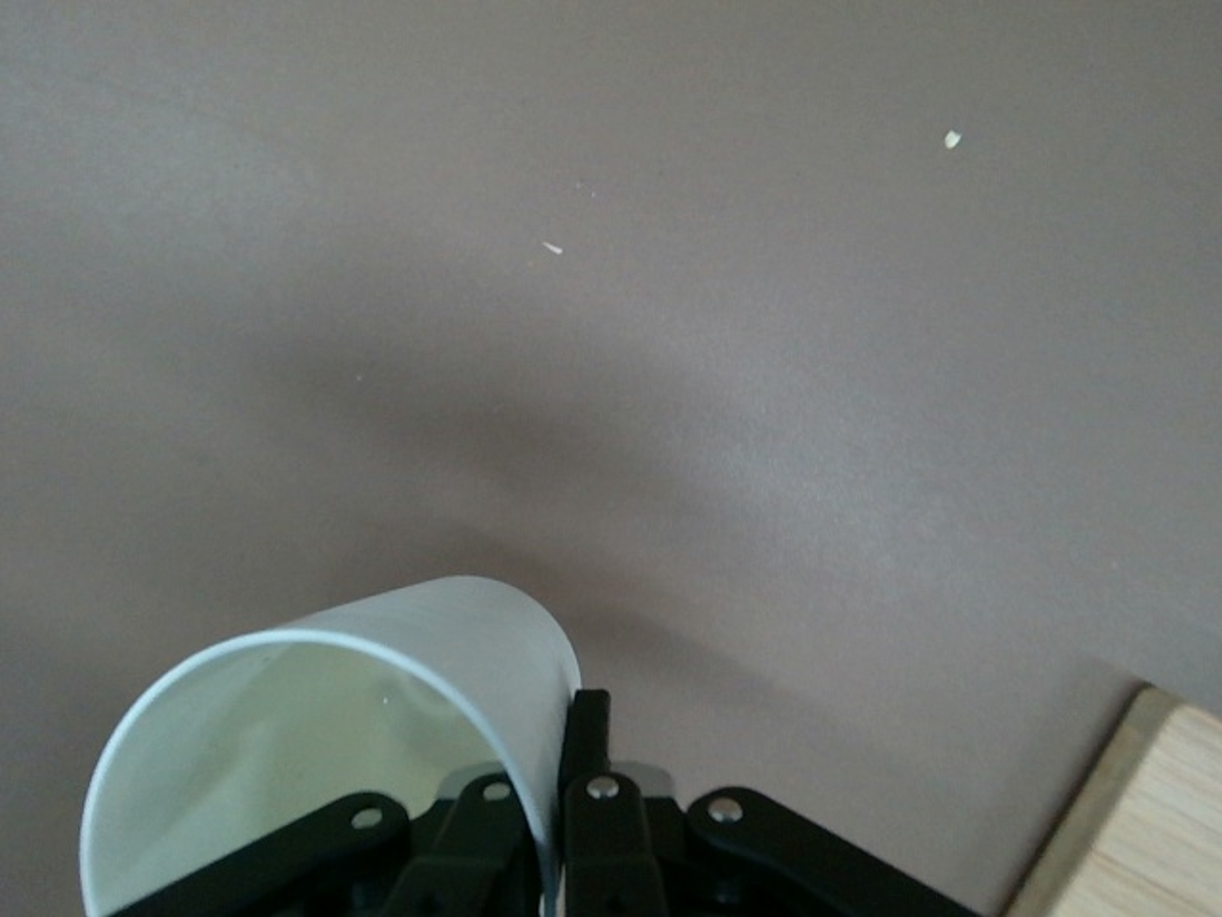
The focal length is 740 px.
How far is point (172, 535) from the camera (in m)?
0.234
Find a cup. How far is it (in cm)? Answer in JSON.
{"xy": [392, 692], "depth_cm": 20.1}
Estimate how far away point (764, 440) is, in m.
0.228
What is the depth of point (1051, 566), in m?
0.227
